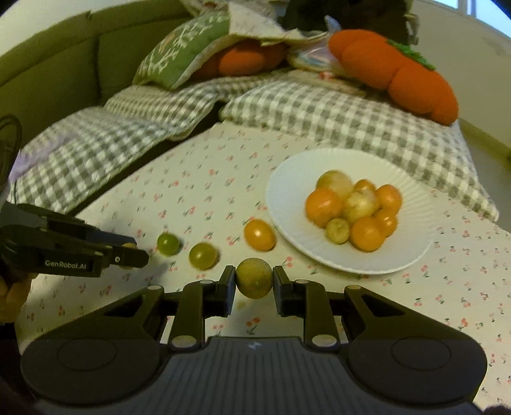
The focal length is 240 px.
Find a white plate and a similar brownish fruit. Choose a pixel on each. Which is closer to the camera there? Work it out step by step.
White plate: at (287, 178), depth ≈ 29.5 cm
Similar brownish fruit: at (254, 277), depth ≈ 13.0 cm
Comparison: 13.0 < 29.5
Answer: similar brownish fruit
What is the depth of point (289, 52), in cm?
57.7
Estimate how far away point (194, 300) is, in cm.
8.0
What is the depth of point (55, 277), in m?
0.239
